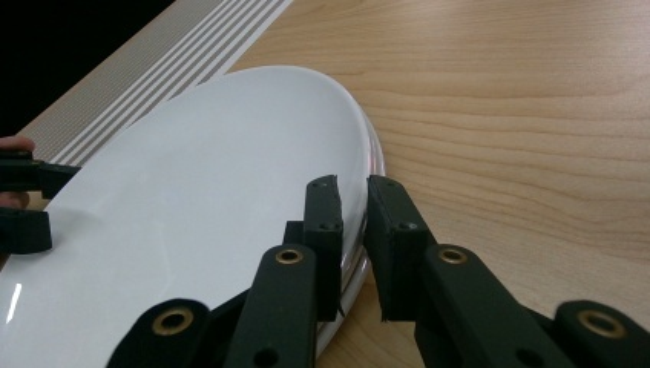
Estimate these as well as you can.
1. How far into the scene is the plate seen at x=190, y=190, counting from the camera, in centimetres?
19.4 cm or so.
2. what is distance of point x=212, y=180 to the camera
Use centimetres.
Depth: 19.4 cm.
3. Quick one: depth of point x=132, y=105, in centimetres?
Depth: 33.6 cm.
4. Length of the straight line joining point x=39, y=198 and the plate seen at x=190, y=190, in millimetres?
About 188 mm, straight-line.
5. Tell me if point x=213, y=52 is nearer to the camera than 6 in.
nope
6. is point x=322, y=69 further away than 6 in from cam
yep
